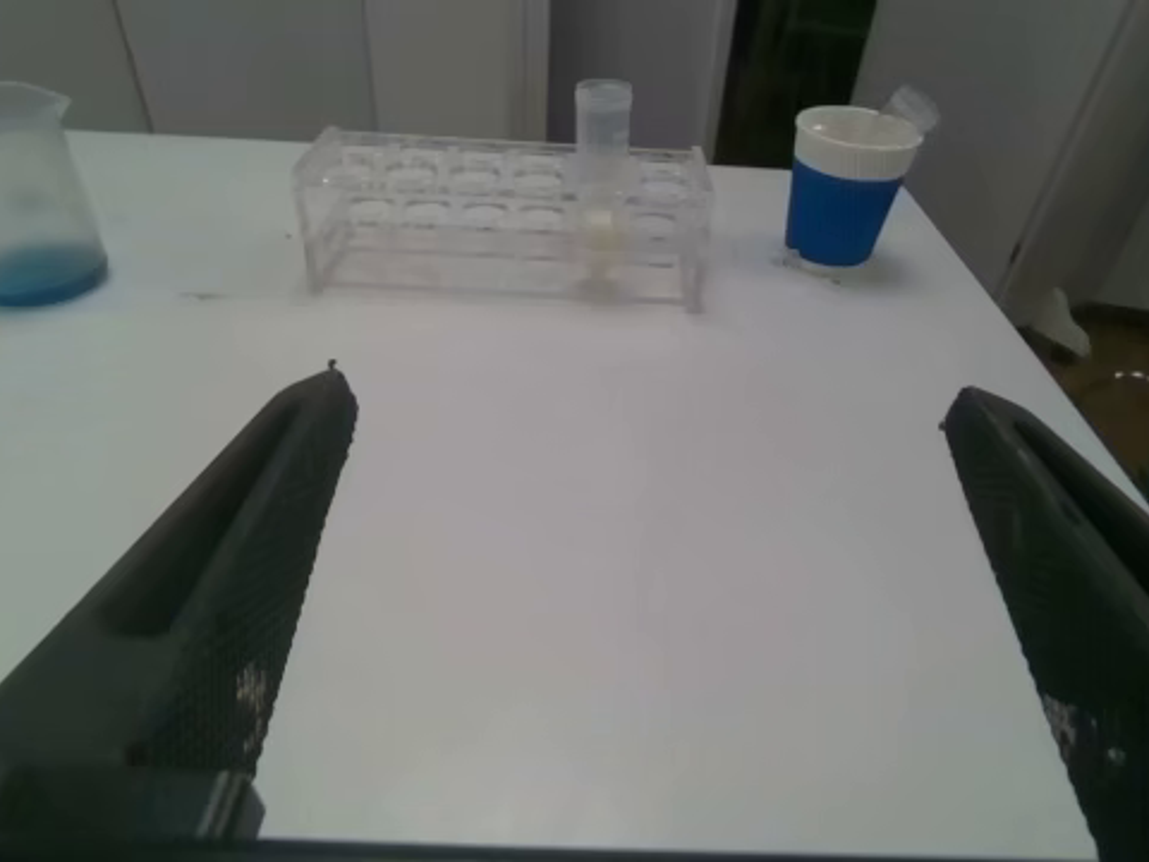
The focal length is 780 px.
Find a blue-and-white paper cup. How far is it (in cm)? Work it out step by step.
Position in the image: (855, 142)
Opposite edges: (847, 264), (861, 109)
Size in the image = sqrt((861 - 847)^2 + (264 - 109)^2) = 156 px
Real size: about 10.0 cm
Distance from the camera = focal length * real size / size in the image = 780 * 10.0 / 156 = 50.0 cm
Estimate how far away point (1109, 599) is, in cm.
8.1
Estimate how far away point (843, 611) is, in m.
0.309
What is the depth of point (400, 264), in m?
0.475
